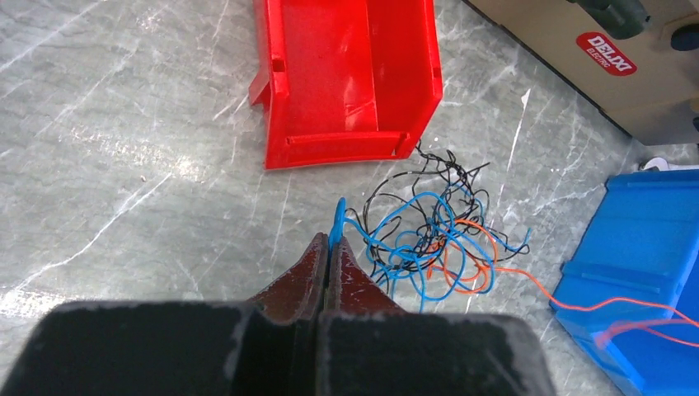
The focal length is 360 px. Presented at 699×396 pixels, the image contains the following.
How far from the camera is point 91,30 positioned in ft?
0.75

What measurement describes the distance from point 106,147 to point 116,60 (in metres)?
0.06

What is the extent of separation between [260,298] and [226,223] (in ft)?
0.64

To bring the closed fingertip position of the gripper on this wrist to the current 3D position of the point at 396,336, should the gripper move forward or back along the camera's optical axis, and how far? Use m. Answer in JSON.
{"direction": "back", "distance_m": 0.117}

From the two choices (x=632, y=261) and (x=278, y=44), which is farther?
(x=632, y=261)

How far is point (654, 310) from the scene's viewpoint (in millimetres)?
325

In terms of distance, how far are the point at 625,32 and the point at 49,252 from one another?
392mm

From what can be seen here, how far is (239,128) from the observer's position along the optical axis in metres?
0.27

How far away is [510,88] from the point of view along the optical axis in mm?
387

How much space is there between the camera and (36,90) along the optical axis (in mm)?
217

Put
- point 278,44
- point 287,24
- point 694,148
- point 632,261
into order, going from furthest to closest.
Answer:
point 694,148 → point 632,261 → point 287,24 → point 278,44

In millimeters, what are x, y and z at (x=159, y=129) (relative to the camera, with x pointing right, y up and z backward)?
(-131, 49, -245)

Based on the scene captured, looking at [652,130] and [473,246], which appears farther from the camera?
[652,130]

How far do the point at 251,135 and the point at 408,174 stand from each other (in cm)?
14.6

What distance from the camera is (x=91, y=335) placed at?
0.03m

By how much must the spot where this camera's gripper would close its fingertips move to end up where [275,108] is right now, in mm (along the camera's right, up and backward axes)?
(-37, 71, -60)

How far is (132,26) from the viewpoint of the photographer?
0.778ft

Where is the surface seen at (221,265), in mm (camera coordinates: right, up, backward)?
(-95, -48, -264)

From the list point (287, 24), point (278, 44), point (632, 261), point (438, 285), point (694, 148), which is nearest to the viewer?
point (278, 44)

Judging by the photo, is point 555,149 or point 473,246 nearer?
point 473,246

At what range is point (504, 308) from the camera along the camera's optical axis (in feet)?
1.28

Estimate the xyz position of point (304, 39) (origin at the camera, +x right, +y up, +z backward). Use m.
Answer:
(-0.036, 0.130, -0.287)

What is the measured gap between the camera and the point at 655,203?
401mm

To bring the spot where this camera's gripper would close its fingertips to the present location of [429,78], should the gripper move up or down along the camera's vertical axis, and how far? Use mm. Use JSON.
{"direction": "up", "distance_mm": 102}

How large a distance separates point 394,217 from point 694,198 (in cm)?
32.5

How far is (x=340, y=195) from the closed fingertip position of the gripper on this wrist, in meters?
0.16

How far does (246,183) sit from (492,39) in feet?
0.98
